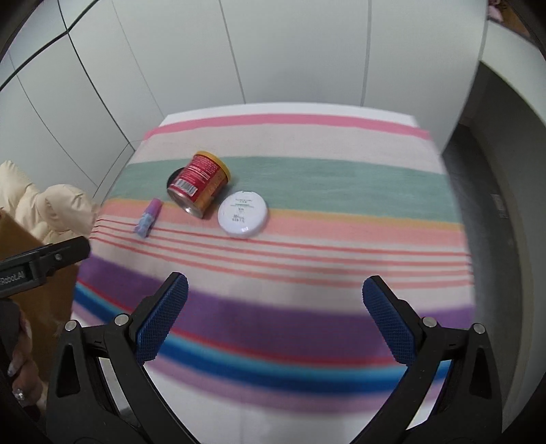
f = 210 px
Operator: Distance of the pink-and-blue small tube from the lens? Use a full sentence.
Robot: The z-distance from the camera to the pink-and-blue small tube is 24.9 cm.
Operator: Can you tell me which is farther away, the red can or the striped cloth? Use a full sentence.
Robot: Comparing how far the red can and the striped cloth are from the camera, the farther is the striped cloth.
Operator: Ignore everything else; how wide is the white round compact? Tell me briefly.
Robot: The white round compact has a width of 5.6 cm.
